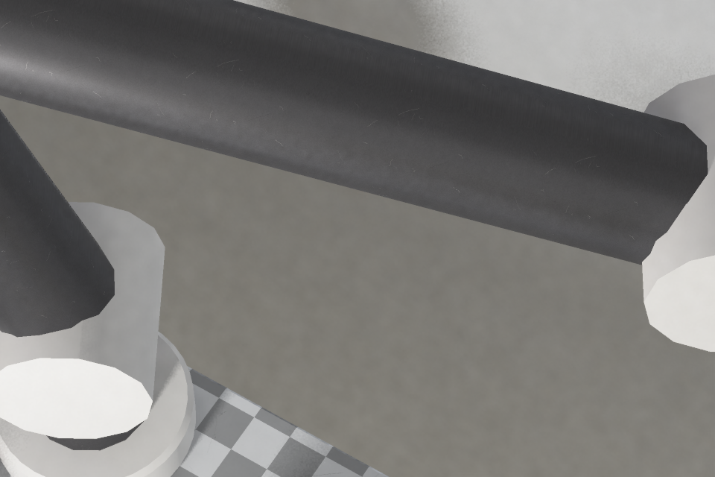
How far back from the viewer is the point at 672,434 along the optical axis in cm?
208.7

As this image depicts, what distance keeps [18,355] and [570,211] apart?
395 mm

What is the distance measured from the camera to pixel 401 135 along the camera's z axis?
126.8cm

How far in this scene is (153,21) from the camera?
125.0 centimetres

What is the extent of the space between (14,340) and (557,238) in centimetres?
38.3

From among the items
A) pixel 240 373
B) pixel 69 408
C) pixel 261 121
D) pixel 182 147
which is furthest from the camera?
pixel 240 373

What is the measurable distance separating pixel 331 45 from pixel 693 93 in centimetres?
20.5

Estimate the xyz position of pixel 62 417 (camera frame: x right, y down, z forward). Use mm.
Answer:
(-190, 115, 1553)

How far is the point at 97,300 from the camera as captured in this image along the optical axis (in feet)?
4.946

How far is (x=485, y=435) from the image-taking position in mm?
2286

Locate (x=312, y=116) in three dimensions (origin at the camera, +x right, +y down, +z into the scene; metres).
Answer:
(-0.024, -0.064, 1.262)

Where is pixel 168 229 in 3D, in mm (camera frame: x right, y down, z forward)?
(-182, -8, 2328)

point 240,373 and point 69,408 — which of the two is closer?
point 69,408

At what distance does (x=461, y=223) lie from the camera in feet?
6.616

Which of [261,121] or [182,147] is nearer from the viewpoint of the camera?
[261,121]

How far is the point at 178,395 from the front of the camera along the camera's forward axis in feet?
5.419

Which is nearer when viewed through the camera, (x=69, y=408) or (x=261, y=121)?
(x=261, y=121)

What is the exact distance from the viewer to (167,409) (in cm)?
164.6

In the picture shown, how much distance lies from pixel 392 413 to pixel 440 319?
0.736ft

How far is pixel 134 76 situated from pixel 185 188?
996 mm

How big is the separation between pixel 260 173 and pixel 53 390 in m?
0.646

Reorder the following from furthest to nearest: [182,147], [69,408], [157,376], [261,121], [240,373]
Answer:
[240,373] → [182,147] → [157,376] → [69,408] → [261,121]

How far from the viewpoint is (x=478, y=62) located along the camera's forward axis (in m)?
1.824
